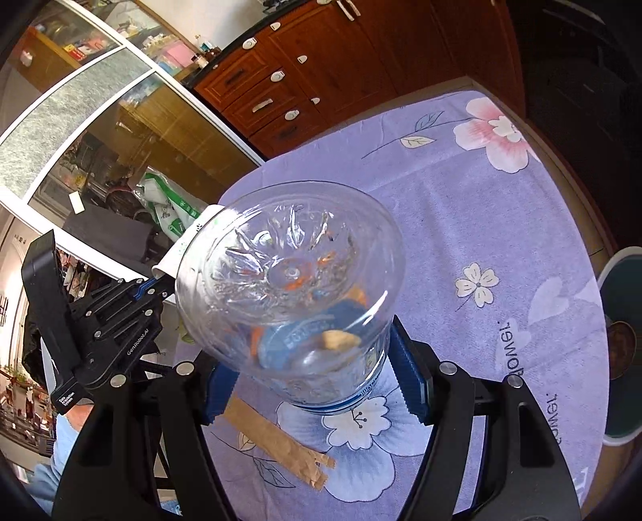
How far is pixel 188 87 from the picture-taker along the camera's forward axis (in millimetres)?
891

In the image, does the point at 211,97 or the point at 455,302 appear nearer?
the point at 455,302

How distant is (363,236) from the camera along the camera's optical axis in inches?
3.24

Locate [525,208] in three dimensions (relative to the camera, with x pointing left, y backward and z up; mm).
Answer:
(-203, -173, 48)

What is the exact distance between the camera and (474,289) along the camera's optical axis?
179 mm

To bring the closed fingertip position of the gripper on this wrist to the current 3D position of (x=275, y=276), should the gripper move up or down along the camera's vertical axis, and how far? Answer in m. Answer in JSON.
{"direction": "up", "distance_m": 0.030}

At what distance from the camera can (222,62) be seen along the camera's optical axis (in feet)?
2.659

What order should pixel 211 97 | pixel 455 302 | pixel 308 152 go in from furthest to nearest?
pixel 211 97 → pixel 308 152 → pixel 455 302

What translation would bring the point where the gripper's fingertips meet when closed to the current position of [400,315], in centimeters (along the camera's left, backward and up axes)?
(-7.3, -7.9, -1.6)

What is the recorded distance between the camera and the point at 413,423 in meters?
0.155

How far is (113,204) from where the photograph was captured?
63.98 inches

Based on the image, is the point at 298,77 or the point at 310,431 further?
the point at 298,77

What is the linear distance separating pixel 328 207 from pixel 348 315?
0.137 feet

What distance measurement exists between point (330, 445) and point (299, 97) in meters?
1.283

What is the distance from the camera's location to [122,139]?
0.815 meters

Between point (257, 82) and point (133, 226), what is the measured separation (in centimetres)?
105.2

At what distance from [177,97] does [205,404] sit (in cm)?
131.5

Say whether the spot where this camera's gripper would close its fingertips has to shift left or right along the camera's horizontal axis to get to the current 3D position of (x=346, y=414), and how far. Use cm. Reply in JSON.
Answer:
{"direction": "right", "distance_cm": 2.5}

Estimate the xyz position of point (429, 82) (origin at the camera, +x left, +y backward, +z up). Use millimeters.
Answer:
(-562, -914, 879)

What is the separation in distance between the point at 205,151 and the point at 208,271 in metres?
1.144

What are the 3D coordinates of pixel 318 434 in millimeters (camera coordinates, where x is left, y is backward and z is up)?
(-1, -191, -169)

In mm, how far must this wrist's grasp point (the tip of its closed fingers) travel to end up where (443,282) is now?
131

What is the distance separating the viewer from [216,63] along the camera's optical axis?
812mm

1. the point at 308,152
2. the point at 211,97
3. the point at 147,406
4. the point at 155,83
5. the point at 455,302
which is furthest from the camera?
the point at 211,97

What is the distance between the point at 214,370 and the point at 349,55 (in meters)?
1.228

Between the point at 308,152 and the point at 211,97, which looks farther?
the point at 211,97

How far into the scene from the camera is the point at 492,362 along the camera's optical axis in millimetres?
144
